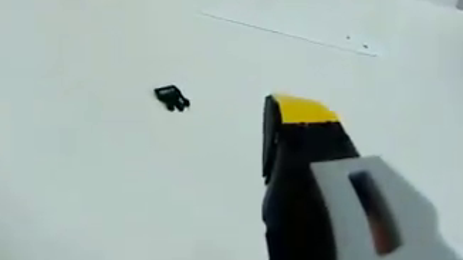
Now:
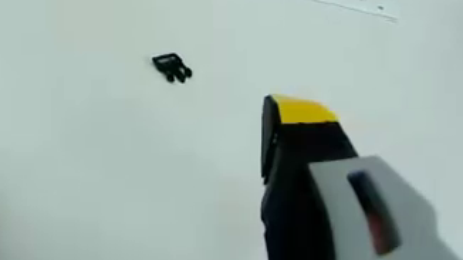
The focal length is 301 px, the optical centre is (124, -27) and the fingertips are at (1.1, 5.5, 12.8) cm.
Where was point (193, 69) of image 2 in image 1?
[191, 100]
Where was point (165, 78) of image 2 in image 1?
[166, 107]
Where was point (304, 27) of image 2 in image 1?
[292, 64]
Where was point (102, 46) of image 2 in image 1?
[107, 76]
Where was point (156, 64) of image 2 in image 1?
[158, 95]
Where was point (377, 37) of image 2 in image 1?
[366, 72]
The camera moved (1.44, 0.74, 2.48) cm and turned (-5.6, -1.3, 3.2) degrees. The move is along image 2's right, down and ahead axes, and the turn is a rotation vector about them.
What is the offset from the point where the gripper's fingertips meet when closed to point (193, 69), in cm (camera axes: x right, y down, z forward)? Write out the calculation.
In image 1: (191, 100)
Lens distortion: too large to triangulate
Estimated depth ≈ 20.7 cm
Right of the camera ≈ 5.1 cm
Down from the camera ≈ 7.0 cm
Offset = (right, down, depth) - fingertips = (5.1, 7.0, 20.7) - (1.1, 5.5, 12.8) = (4.0, 1.5, 7.9) cm
If I closed now, would that point be between the fingertips? no
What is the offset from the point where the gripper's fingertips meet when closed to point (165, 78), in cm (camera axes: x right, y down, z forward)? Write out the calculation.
In image 1: (166, 107)
Lens distortion: too large to triangulate
Estimated depth ≈ 19.8 cm
Right of the camera ≈ 2.9 cm
Down from the camera ≈ 7.3 cm
Offset = (right, down, depth) - fingertips = (2.9, 7.3, 19.8) - (1.1, 5.5, 12.8) = (1.8, 1.8, 7.0) cm
If I closed now, would that point be between the fingertips? no
